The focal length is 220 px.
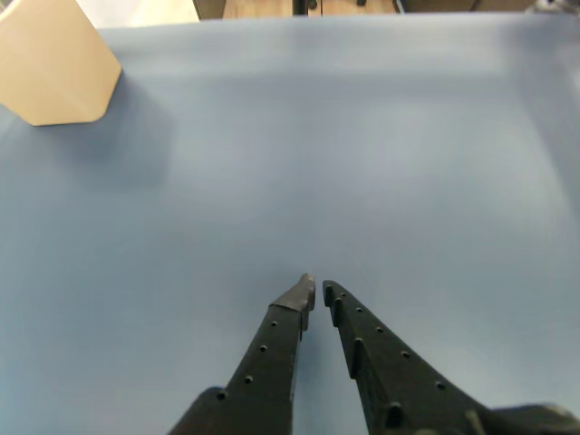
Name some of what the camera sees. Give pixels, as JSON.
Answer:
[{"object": "box", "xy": [54, 64]}]

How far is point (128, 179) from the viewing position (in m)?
0.183

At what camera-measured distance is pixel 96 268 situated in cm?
16.0

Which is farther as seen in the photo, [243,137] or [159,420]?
[243,137]

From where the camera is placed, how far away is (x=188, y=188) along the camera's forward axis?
0.585 ft

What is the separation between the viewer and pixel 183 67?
22.4 centimetres

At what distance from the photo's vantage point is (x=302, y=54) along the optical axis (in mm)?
221

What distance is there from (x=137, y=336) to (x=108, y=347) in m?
0.019

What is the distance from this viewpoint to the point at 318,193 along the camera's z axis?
171 millimetres

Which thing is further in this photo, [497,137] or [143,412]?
[497,137]

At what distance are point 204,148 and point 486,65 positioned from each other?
27.2cm

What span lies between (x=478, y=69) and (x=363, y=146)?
14.2 centimetres

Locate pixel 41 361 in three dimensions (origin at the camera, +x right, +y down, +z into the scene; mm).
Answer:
(-159, 94, 142)

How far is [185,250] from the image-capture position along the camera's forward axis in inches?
6.30

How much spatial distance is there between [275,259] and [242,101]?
149 millimetres

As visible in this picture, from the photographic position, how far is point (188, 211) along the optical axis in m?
0.171

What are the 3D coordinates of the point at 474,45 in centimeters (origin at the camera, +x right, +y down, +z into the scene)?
(18.8, -16.9, 21.5)
